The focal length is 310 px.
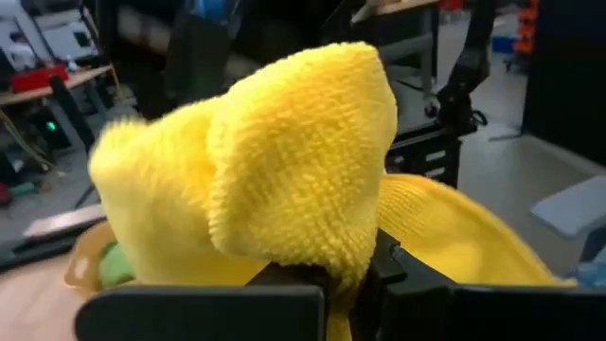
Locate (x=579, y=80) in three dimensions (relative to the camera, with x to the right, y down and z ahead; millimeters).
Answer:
(1554, -526, 1725)

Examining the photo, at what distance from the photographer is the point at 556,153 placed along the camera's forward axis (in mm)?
1897

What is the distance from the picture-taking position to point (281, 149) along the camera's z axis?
68mm

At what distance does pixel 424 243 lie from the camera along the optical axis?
11.3 centimetres

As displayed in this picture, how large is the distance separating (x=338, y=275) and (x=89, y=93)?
5307 mm

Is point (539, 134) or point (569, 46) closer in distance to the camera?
point (569, 46)

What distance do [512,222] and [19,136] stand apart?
4733 mm

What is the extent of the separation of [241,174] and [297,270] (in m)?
0.024

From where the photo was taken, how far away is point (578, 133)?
5.924ft

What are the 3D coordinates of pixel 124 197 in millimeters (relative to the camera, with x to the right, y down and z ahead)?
(-50, 7, 85)

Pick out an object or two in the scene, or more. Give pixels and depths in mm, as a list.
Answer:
- yellow towel (312, 256): 66 mm

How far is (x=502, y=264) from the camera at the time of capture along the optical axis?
117 mm

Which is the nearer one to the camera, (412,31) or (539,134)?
(539,134)

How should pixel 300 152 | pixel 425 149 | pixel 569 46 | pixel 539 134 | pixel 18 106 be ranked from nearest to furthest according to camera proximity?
pixel 300 152
pixel 425 149
pixel 569 46
pixel 539 134
pixel 18 106

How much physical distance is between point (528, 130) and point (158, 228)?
8.595 feet

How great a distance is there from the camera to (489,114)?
256.7 cm

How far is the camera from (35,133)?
3.743 m

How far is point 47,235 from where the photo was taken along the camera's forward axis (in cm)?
61.7
